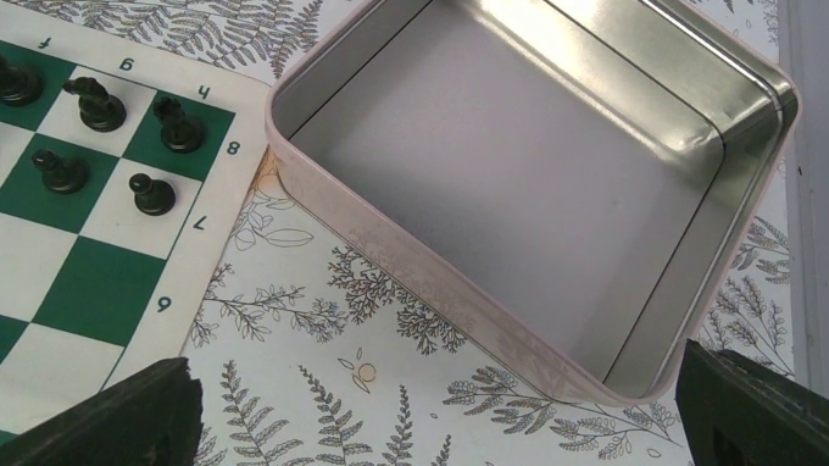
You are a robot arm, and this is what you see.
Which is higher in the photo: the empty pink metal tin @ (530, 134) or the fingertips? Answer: the empty pink metal tin @ (530, 134)
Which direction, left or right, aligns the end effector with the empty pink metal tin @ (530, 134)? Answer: right
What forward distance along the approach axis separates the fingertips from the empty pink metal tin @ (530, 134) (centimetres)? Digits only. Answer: 19
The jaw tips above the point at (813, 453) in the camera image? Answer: yes
